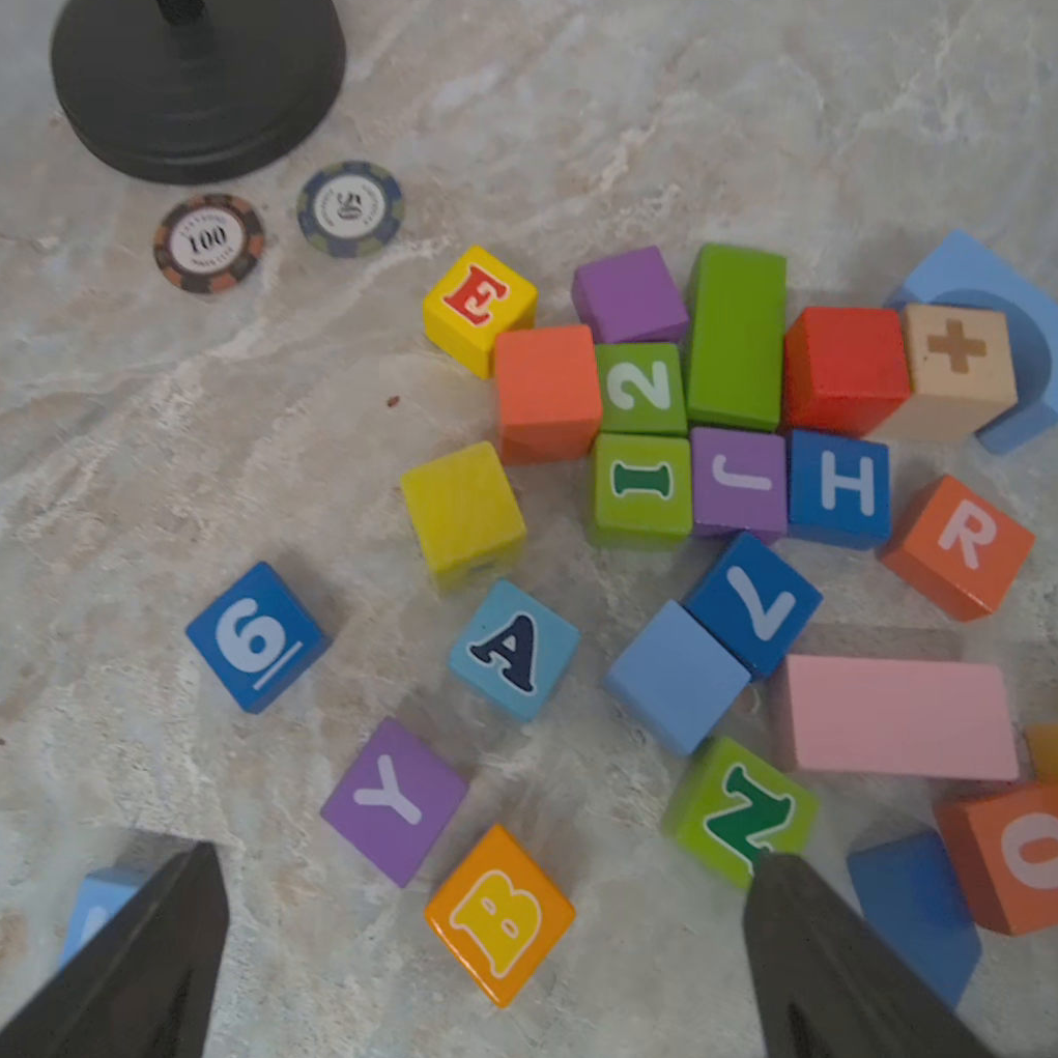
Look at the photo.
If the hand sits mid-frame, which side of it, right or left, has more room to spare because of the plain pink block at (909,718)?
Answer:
Left.
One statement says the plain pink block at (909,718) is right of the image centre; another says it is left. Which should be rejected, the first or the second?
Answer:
The second.
